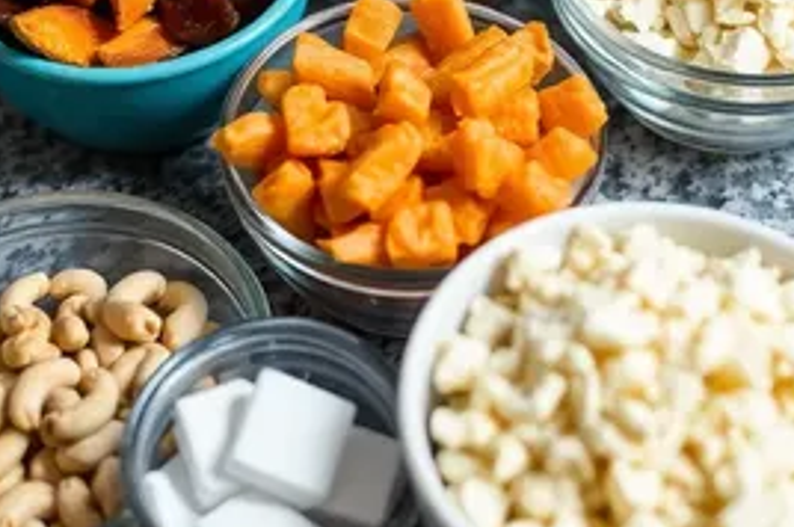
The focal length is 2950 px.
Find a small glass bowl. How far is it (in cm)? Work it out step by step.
Position in the image: (309, 262)
Edges: (315, 309), (413, 22)
Span in pixels = √((413 − 315)² + (309 − 22)²) = 303 px
Physical span ≈ 9.0 cm
Distance from the camera = focal length × physical span / span in pixels = 2950 × 9.0 / 303 = 87.6 cm
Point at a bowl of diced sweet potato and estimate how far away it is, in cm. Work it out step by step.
Position in the image: (404, 146)
Edges: (235, 208), (585, 75)
Span in pixels = √((585 − 235)² + (208 − 75)²) = 374 px
Physical span ≈ 11.1 cm
Distance from the camera = focal length × physical span / span in pixels = 2950 × 11.1 / 374 = 87.6 cm
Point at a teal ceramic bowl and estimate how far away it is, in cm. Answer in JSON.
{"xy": [140, 87], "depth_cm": 90.2}
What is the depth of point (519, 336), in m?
0.813
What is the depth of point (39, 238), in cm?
91.7
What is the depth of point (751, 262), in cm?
83.3
